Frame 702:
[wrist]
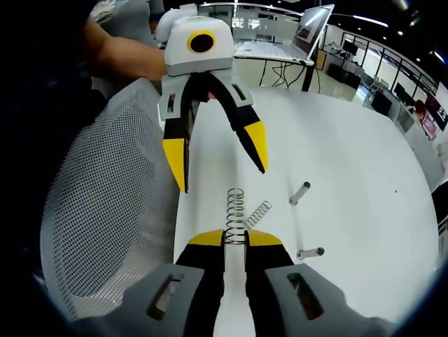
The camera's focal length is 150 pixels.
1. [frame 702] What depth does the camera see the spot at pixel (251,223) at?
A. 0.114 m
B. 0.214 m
B.
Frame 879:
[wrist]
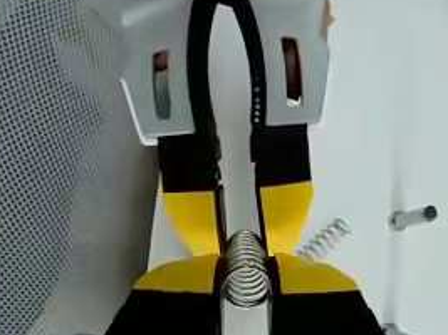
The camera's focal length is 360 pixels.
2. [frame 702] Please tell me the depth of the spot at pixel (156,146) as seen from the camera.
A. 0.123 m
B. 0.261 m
B.
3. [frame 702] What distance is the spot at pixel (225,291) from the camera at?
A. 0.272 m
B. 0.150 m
B.
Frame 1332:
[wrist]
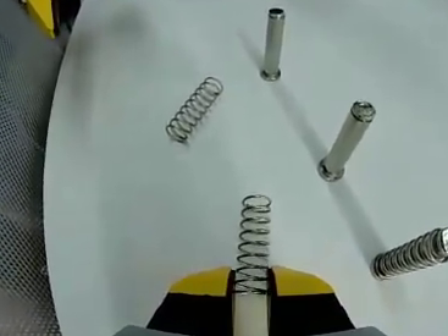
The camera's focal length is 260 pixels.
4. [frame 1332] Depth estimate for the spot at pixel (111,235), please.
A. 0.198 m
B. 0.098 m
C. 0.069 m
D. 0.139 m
D.
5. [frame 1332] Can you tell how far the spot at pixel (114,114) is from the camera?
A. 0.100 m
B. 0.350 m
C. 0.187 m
C.
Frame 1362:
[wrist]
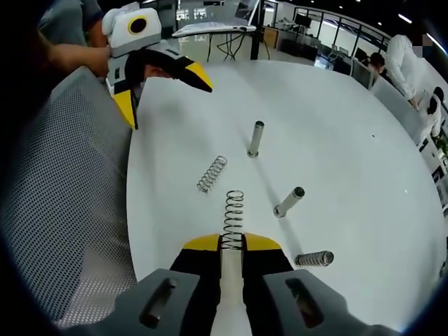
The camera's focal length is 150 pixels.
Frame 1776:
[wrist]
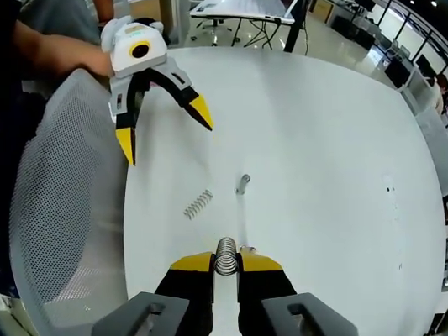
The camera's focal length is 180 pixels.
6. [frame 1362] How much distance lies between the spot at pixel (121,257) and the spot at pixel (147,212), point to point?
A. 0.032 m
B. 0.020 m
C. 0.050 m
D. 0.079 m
D.
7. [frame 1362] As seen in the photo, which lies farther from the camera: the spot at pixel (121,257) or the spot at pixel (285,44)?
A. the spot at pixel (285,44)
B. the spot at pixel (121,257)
A.
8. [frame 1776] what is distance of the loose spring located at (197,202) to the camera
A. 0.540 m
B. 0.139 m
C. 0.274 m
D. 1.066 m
C.
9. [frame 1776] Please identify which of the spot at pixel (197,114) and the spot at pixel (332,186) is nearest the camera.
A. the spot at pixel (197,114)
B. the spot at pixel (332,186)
A.
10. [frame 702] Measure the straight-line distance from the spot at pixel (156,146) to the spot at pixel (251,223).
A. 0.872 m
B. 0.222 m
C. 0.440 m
B.
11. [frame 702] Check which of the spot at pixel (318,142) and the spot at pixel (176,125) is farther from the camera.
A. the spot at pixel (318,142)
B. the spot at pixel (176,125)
A.
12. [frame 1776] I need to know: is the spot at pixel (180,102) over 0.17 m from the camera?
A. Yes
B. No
A.
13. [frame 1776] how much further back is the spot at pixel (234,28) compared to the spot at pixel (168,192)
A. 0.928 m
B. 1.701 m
B.
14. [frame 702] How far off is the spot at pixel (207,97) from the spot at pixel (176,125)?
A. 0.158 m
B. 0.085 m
B.
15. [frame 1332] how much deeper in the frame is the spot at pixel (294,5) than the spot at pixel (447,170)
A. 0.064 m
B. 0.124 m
B.
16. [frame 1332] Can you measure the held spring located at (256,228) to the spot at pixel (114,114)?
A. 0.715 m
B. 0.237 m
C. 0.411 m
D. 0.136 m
D.
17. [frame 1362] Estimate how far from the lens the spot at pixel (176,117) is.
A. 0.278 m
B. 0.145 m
A.
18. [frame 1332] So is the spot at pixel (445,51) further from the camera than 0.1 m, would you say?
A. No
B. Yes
B.
